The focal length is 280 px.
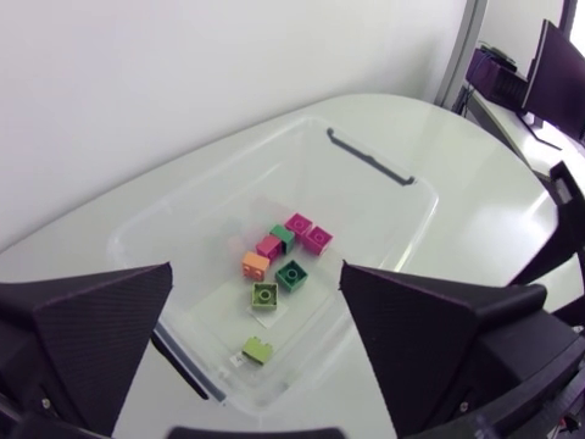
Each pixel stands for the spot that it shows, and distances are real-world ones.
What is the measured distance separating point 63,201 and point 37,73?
0.248 meters

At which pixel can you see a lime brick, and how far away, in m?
(257,351), 0.284 m

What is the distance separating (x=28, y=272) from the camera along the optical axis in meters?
0.300

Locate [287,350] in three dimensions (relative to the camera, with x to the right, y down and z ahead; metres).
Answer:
(-0.003, 0.166, 0.322)

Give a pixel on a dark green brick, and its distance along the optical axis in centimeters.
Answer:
(291,274), 36.9 centimeters

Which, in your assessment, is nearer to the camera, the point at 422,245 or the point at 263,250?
the point at 263,250

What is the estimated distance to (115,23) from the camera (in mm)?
254

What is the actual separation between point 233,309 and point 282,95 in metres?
0.491

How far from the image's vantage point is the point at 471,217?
0.507m

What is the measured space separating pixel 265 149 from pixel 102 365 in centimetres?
26.2

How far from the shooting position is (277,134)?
0.292 metres

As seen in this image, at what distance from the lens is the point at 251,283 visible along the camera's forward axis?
0.371m

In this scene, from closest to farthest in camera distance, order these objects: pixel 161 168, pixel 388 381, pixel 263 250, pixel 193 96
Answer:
pixel 388 381
pixel 263 250
pixel 193 96
pixel 161 168

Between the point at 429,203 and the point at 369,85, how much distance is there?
75.4 cm

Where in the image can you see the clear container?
(366, 209)

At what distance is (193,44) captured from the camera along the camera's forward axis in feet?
1.216

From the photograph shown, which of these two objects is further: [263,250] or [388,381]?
[263,250]

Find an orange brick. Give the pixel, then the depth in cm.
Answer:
[256,264], 35.3 cm

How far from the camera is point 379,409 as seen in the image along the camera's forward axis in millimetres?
283

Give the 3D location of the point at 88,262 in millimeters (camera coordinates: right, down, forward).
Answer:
(-314, 75, 342)

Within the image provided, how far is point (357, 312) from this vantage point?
0.099m
